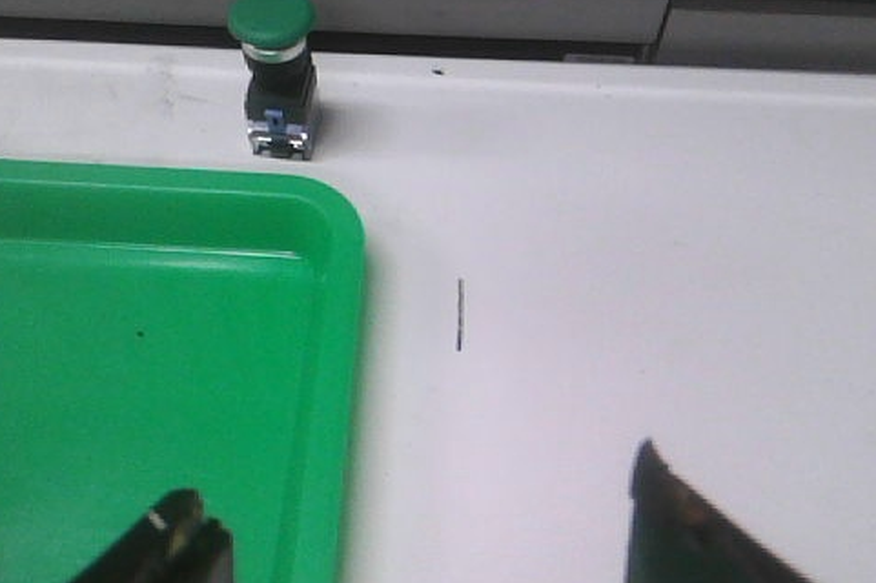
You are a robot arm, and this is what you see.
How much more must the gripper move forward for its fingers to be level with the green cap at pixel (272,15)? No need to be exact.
12 inches.

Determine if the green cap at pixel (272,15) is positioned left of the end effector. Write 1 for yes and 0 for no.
1

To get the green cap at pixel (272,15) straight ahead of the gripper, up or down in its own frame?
Up.

